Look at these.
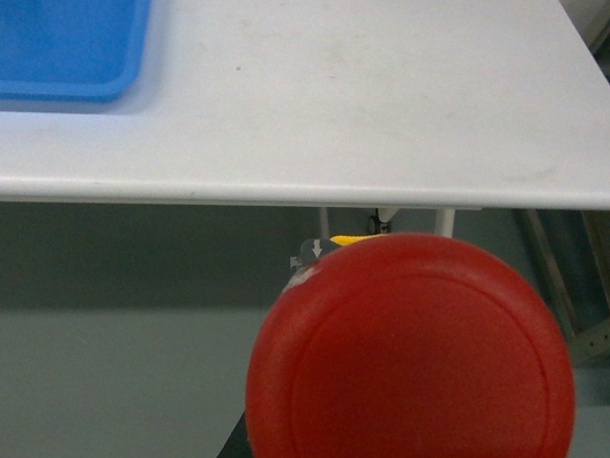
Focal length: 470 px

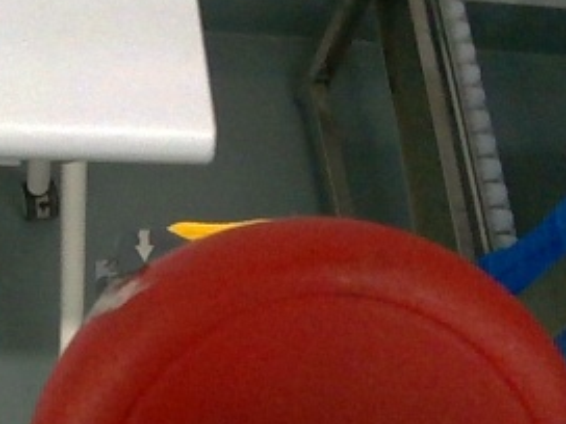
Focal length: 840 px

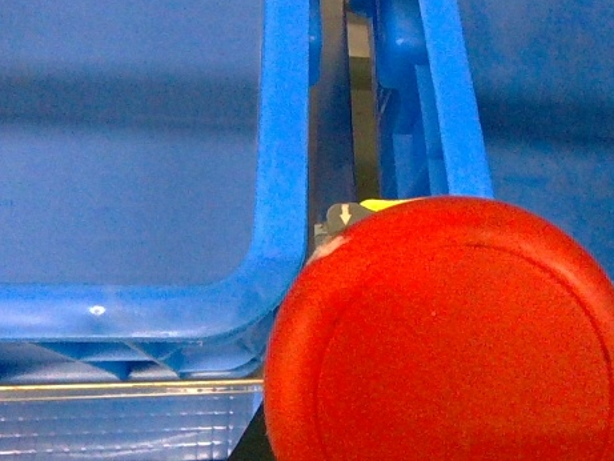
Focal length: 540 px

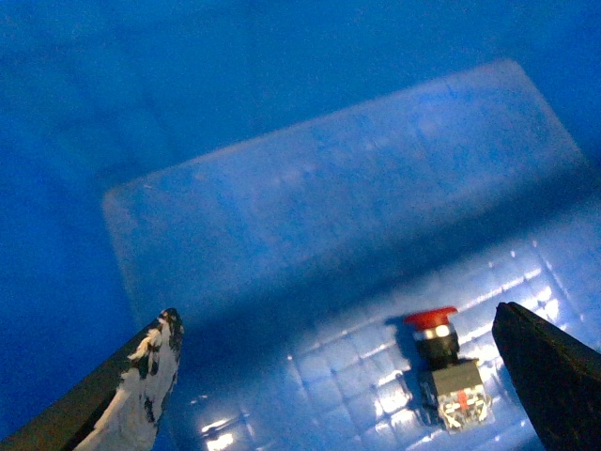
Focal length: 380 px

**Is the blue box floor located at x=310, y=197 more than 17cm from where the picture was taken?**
yes

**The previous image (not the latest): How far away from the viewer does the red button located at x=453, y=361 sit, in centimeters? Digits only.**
5.4

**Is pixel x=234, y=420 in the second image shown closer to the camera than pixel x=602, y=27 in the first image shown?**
yes

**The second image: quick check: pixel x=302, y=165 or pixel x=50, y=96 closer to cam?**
pixel x=50, y=96

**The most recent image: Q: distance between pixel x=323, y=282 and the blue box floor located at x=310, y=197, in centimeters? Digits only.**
6.6

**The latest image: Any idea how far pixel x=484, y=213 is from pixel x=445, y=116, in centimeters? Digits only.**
9.0

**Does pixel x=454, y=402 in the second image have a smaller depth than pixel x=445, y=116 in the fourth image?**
yes

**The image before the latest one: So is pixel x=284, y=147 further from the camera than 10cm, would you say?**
yes

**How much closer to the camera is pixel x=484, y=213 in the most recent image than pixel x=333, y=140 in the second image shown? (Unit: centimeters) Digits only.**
101.4

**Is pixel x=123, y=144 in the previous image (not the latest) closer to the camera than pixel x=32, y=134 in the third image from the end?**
yes

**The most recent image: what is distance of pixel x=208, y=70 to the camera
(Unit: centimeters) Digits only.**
20.4

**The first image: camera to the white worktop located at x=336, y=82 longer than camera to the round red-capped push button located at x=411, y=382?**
yes

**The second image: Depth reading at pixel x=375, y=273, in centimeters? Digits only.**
6.2

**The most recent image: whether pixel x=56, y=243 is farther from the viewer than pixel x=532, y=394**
yes

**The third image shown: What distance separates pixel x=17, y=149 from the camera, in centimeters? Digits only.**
32.8

